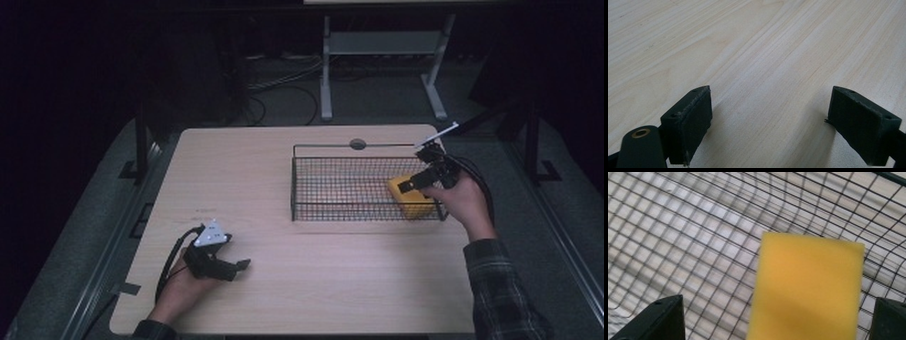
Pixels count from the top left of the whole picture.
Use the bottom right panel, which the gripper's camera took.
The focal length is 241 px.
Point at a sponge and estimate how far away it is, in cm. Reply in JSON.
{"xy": [802, 320], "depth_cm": 14.7}
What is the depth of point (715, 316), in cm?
19.2
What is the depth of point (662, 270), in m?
0.203
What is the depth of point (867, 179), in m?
0.201
